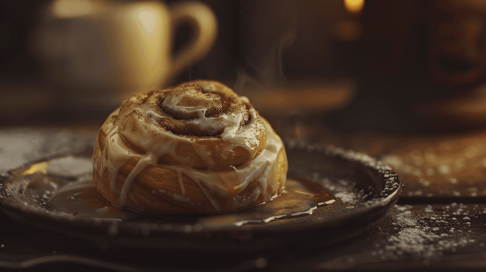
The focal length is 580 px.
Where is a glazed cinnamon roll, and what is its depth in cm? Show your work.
Location: (187, 153)
Opposite edges: (94, 151), (285, 154)
Size in pixels = sqrt((285 - 94)^2 + (154 - 151)^2) = 191 px
Real size: about 9.8 cm
Depth = focal length * real size / size in pixels = 580 * 9.8 / 191 = 29.8 cm
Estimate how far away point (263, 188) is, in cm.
30.6
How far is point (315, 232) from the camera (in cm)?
24.8
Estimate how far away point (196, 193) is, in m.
0.292
